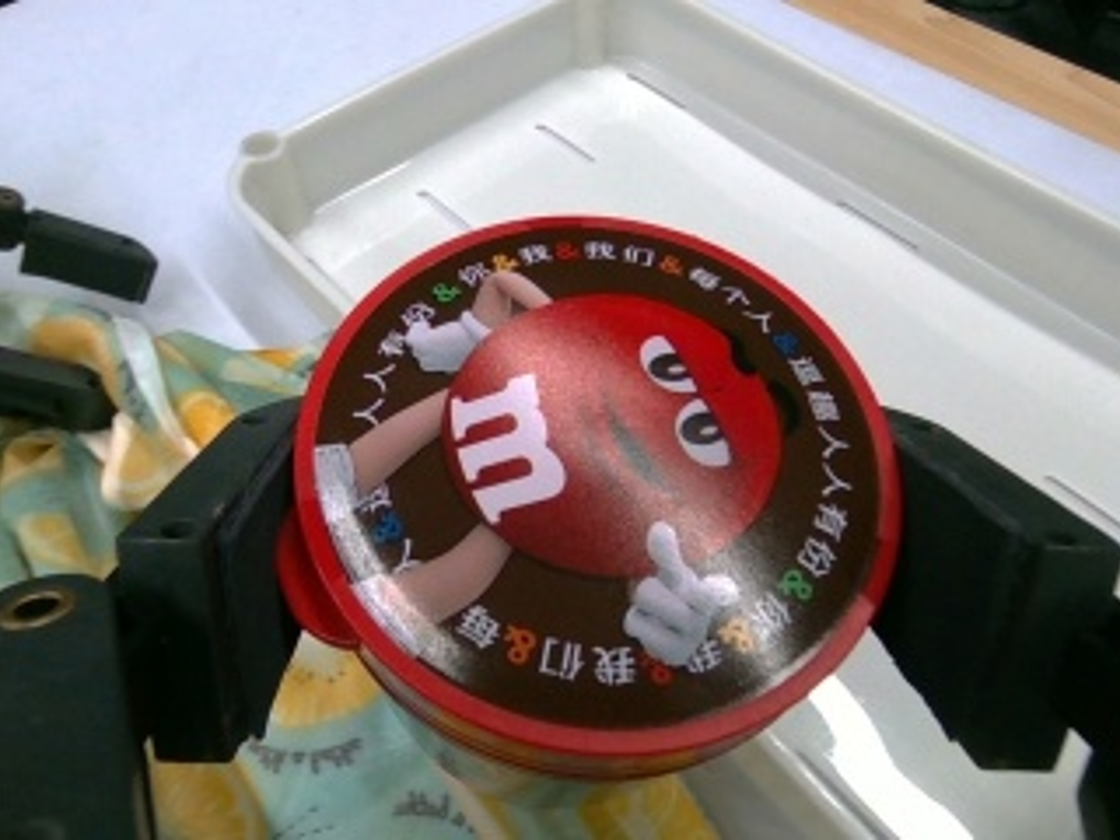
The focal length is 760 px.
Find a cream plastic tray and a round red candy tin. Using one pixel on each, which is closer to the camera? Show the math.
Cream plastic tray: at (1034, 327), depth ≈ 25.6 cm
Round red candy tin: at (596, 533), depth ≈ 8.2 cm
Depths: 8.2 < 25.6
Closer to the camera: round red candy tin
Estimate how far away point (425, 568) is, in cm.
8.0
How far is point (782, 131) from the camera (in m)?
0.30
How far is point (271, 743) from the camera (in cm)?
19.3
